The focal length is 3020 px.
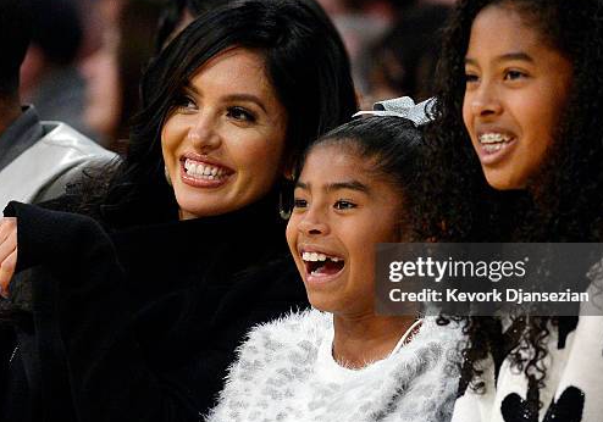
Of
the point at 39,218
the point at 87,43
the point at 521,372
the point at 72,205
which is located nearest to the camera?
the point at 521,372

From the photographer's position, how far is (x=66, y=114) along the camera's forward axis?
1130cm

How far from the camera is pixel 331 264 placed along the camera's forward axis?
5505mm

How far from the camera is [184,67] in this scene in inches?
250

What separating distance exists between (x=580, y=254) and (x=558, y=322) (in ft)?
0.37

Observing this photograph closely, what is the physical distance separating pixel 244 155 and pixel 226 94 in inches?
5.4

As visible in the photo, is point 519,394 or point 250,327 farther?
point 250,327

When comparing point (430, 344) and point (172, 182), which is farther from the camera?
point (172, 182)

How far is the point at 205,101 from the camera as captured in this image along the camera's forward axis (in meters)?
6.33

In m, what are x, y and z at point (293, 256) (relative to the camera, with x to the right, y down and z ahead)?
(-0.02, 0.09, 5.79)

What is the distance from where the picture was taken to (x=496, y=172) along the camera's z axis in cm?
469

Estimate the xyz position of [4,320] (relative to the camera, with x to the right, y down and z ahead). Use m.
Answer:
(-0.61, 0.22, 6.20)

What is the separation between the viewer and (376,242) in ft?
17.8

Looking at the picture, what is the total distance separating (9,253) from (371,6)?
597cm

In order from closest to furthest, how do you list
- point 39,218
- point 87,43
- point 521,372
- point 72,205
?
point 521,372, point 39,218, point 72,205, point 87,43

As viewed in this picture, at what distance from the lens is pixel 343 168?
218 inches

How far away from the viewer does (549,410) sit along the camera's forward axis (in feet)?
14.6

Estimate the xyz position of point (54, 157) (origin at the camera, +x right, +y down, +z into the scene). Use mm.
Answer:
(-596, -128, 7270)

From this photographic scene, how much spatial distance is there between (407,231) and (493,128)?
2.58 ft

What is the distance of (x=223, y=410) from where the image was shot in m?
5.64

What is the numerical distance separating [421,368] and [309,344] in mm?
569

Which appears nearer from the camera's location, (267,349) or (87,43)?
(267,349)

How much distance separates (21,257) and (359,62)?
486cm
